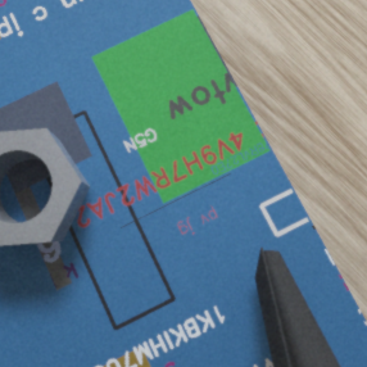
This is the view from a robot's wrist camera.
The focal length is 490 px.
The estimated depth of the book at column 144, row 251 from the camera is 15.1cm.
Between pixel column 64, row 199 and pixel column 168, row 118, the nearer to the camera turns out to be pixel column 64, row 199.
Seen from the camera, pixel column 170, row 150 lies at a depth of 15.4cm.
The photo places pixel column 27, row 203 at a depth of 15.0cm.
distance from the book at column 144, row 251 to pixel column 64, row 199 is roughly 3.1cm
